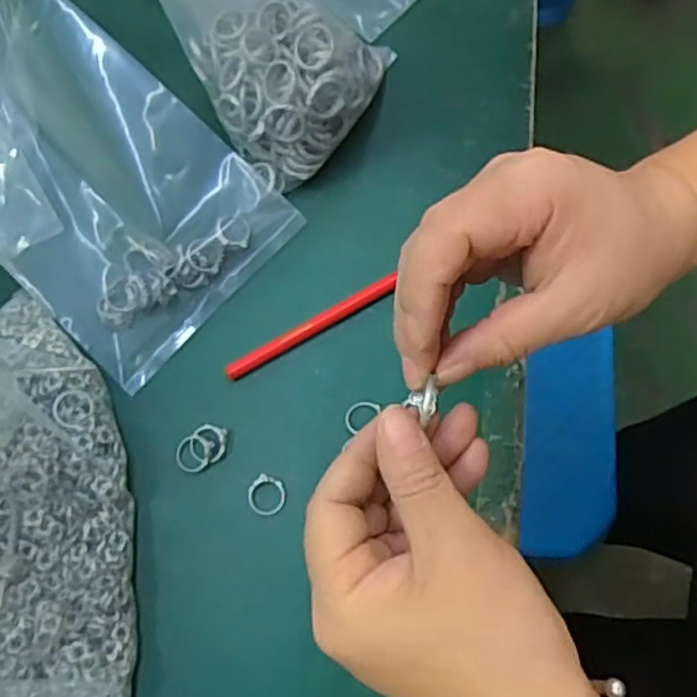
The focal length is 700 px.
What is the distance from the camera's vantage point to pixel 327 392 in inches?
16.37

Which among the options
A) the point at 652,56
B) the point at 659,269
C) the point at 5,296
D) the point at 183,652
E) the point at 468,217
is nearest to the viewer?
the point at 468,217

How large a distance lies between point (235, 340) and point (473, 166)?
18.8cm

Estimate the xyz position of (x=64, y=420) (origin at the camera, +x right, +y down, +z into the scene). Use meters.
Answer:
(-0.153, 0.039, 0.377)

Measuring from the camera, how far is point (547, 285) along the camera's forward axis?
0.244m

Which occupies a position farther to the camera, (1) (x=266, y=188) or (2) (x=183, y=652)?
(1) (x=266, y=188)

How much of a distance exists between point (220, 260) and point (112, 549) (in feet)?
0.582

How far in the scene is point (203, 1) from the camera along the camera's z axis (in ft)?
1.446

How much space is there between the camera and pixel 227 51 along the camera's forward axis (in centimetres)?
42.1

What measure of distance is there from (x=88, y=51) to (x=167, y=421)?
0.719 ft

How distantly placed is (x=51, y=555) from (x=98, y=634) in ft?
0.154

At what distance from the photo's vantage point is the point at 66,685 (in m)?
0.341

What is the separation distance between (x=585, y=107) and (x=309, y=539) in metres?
1.224

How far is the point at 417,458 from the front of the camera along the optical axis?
235 millimetres

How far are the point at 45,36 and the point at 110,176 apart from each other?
86mm

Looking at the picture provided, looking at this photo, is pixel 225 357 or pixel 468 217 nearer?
pixel 468 217

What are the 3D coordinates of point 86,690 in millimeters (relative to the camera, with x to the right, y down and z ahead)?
(-129, 169, 344)

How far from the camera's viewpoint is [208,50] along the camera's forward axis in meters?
0.428

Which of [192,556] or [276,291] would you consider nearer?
[192,556]

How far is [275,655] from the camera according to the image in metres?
0.379

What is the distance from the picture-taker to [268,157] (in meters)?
0.433

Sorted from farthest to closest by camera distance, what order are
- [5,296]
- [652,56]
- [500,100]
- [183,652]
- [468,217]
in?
[652,56] → [500,100] → [5,296] → [183,652] → [468,217]

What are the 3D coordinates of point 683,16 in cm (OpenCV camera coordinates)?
(65.1, -64.4, 137.3)
